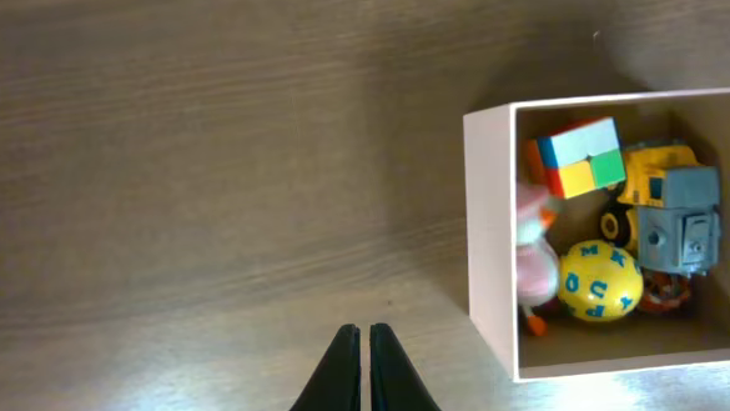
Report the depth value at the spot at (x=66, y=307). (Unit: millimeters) approx. 360 mm
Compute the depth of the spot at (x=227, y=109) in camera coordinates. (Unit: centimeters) approx. 33.7 cm
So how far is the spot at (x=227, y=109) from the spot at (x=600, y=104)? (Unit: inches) approx. 12.5 in
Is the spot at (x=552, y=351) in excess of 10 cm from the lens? yep
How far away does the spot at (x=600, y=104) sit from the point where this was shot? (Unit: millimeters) approx. 342 mm
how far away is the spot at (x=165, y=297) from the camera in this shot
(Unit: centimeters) approx. 36.1 cm
